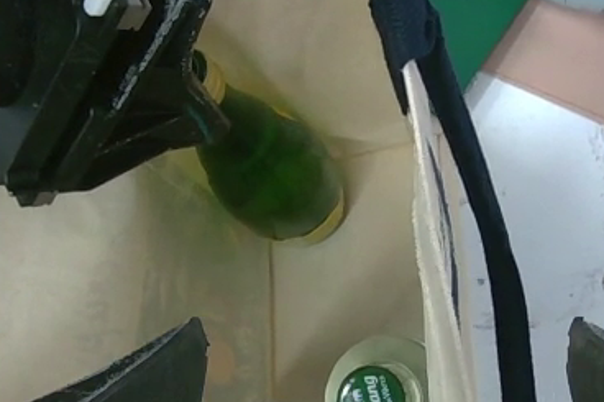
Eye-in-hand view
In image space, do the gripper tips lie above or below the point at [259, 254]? below
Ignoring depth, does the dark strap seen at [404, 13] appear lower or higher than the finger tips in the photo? higher
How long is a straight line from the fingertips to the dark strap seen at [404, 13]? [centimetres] 9.2 cm
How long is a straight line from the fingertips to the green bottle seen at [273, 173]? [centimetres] 20.5 cm
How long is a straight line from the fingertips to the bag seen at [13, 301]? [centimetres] 14.9 cm
